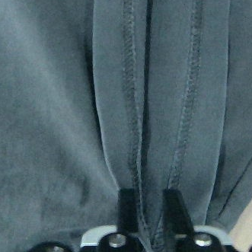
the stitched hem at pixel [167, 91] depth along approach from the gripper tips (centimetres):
5.1
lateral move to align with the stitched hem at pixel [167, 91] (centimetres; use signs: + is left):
-1.4
